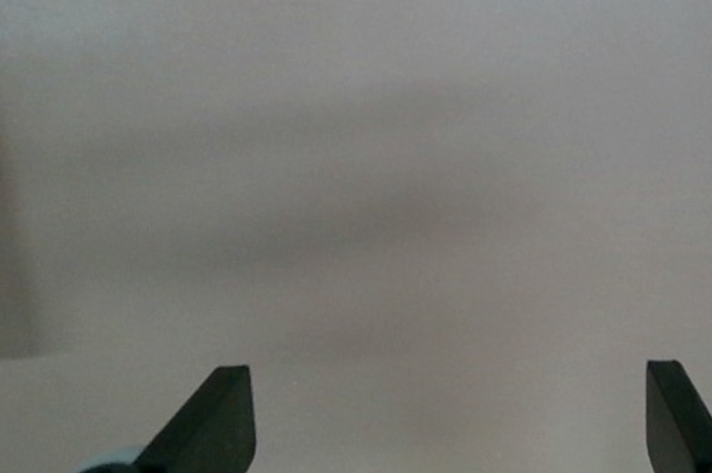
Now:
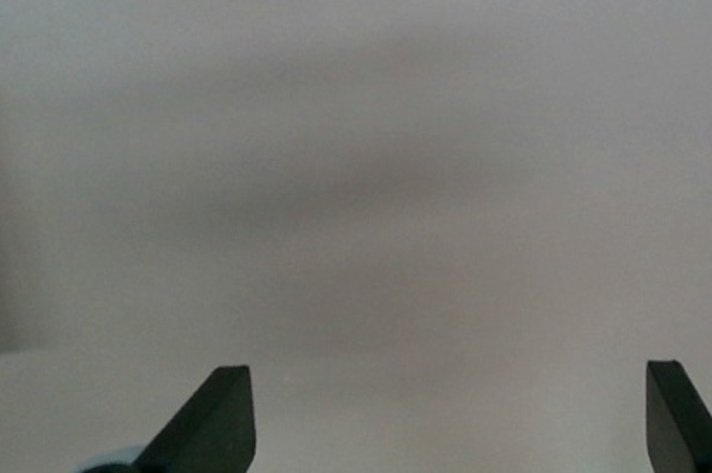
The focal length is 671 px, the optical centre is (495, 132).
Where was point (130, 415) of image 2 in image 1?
[144, 419]
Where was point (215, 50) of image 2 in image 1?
[235, 66]
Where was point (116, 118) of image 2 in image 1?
[142, 129]
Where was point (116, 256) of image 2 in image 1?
[136, 261]
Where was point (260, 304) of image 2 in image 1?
[271, 309]
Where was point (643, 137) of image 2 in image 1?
[635, 147]
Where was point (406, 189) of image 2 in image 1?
[412, 196]
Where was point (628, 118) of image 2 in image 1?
[620, 129]
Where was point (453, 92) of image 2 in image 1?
[457, 105]
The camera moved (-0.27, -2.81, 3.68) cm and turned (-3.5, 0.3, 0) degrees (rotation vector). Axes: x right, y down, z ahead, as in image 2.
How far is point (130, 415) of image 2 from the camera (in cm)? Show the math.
Match in image 1: (144, 419)
Lens distortion: small
Without the rotation = (144, 419) rotated by (3.5, -0.3, 0) degrees = (148, 372)
Parallax in y = 372 - 415 = -43 px
Pixels from centre = 372 - 132 = 240 px
Depth = (focal length * move down - pixels from centre * move ahead) / parallax = (671 * (-2.81) - 240 * 3.68) / (-43) = (-1885.51 - 883.2) / (-43) = -2768.71 / (-43) = 64.4 cm
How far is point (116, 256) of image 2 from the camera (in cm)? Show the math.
Match in image 1: (136, 261)
Lens distortion: small
Without the rotation = (136, 261) rotated by (3.5, -0.3, 0) degrees = (135, 219)
Parallax in y = 219 - 256 = -37 px
Pixels from centre = 219 - 132 = 87 px
Depth = (focal length * move down - pixels from centre * move ahead) / parallax = (671 * (-2.81) - 87 * 3.68) / (-37) = (-1885.51 - 320.16) / (-37) = -2205.67 / (-37) = 59.6 cm
